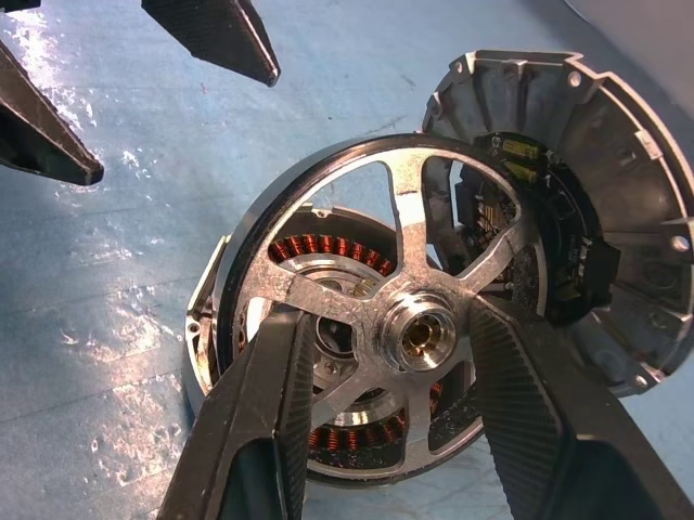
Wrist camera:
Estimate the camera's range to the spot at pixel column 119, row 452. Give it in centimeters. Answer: 12.7 centimeters or so.
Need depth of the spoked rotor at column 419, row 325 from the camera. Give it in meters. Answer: 0.096 meters.
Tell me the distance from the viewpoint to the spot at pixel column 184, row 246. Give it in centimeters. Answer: Depth: 17.1 centimeters.
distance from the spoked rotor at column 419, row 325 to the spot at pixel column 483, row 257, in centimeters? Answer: That's roughly 2.2 centimeters.
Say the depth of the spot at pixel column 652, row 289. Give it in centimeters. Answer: Maybe 8.6 centimeters.
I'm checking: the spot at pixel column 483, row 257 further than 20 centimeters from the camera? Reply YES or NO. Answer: NO
